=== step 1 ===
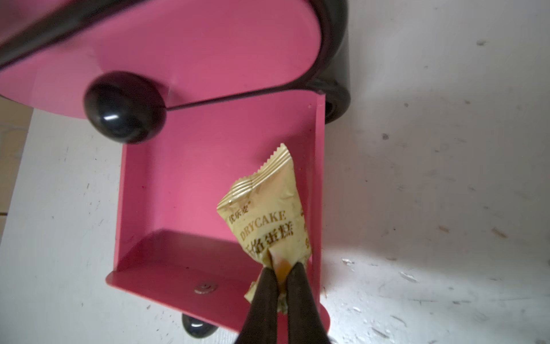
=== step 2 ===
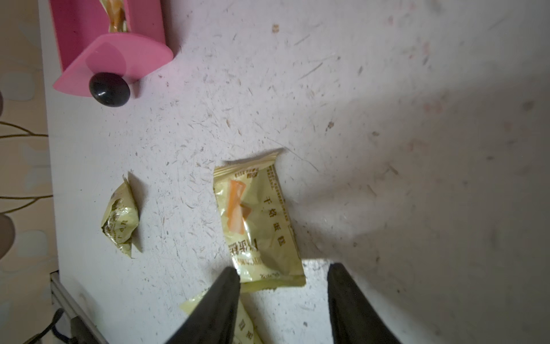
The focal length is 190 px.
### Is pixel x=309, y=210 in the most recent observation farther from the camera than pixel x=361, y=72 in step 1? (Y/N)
N

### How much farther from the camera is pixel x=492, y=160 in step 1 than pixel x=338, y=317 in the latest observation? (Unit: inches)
1.7 in

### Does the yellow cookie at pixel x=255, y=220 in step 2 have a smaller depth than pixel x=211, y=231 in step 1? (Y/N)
Y

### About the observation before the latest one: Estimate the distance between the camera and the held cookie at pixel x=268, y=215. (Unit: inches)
About 3.6 in

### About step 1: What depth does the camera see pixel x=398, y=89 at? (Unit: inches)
About 5.7 in

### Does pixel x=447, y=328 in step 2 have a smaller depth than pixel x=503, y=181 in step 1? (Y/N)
Y

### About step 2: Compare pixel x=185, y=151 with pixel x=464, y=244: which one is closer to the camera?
Pixel x=464, y=244

